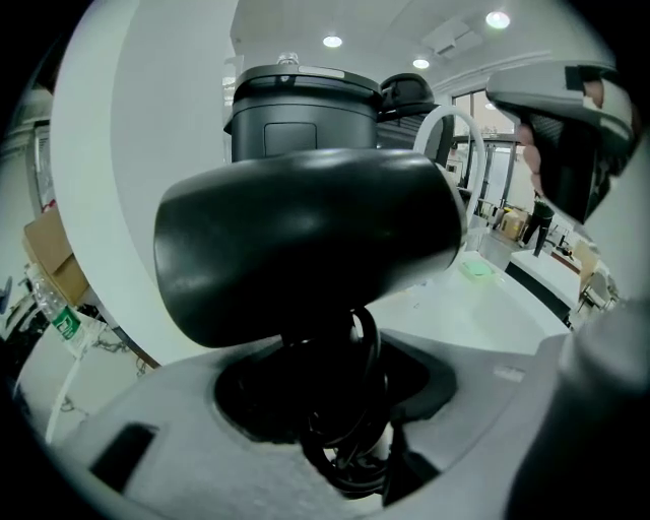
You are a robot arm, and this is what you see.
Q1. Could you tell me how far apart pixel (280, 132) and pixel (364, 135) really are? Answer in a sentence.
A1. The actual distance between pixel (280, 132) and pixel (364, 135) is close to 28.7 cm.

Q2. Report the point-to-point distance between pixel (276, 145) and pixel (355, 119). Answer in a sentence.
A2. The Euclidean distance from pixel (276, 145) to pixel (355, 119) measures 28.4 cm.

Q3. Would pixel (336, 120) be more than 80 cm from the camera in this shot?
A3. no

Q4. I want to know how far pixel (355, 119) is from the camera. Answer in a sentence.
A4. From the viewpoint of this photo, pixel (355, 119) is 41.4 cm away.

Q5. Pixel (327, 137) is how far from the camera? Answer in a sentence.
A5. The camera sees pixel (327, 137) at a depth of 42.0 cm.

Q6. What's the z-distance of pixel (364, 135) from the camera? Answer in a sentence.
A6. Pixel (364, 135) appears at a camera distance of 45.3 cm.

